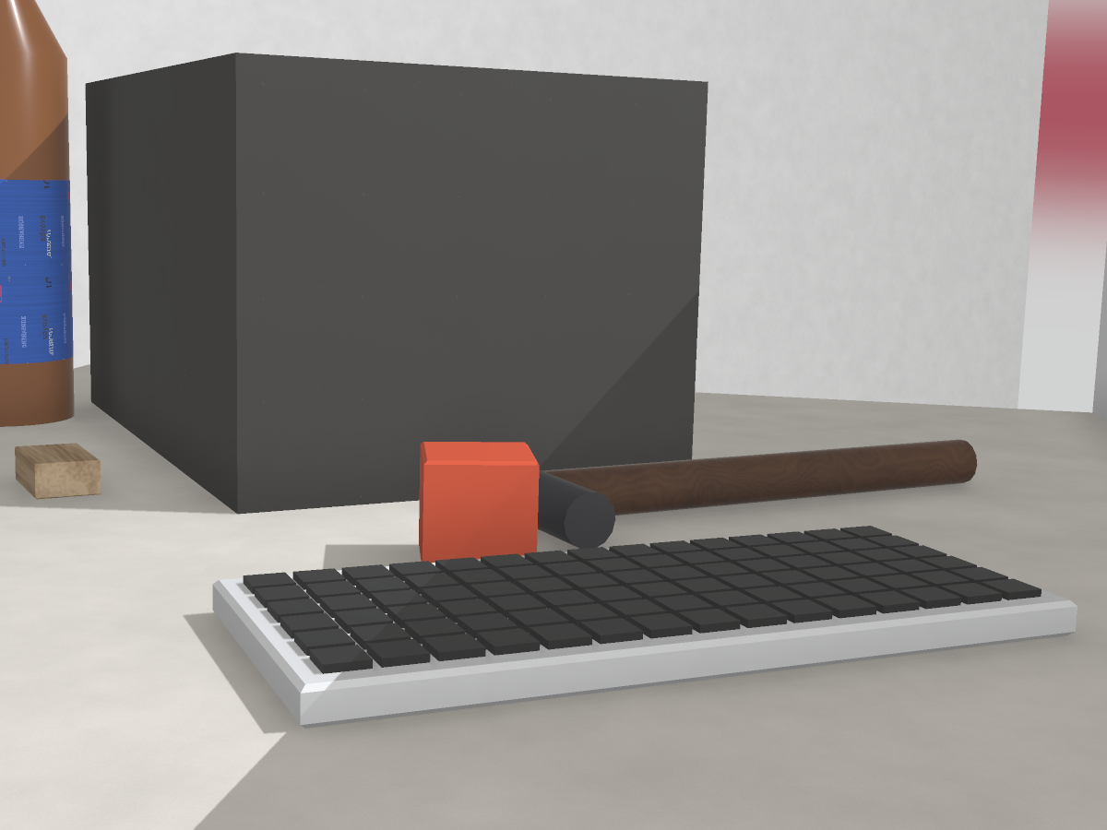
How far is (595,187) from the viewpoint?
0.813 metres

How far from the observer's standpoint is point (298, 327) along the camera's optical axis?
0.751 m

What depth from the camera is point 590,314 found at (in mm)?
823

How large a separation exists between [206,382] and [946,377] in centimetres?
512.4

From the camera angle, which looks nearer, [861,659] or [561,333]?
[861,659]

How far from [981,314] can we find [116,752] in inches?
219.11

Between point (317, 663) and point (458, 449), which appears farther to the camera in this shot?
point (458, 449)

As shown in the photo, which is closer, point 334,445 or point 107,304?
point 334,445

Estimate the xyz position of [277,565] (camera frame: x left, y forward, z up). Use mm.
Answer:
(118, 656, -64)

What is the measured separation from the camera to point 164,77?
2.771 ft

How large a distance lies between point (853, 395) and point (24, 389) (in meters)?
4.615

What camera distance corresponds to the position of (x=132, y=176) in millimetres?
930

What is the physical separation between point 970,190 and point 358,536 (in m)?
5.199

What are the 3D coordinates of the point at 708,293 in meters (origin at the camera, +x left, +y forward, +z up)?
(-0.494, 4.917, 0.388)

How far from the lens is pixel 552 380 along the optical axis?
0.818m

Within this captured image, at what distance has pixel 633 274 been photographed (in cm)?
83.1

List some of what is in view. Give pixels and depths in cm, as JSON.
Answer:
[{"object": "cube", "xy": [477, 500], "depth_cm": 64.8}, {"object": "keyboard", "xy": [613, 619], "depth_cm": 53.2}]

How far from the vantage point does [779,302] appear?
510.8cm
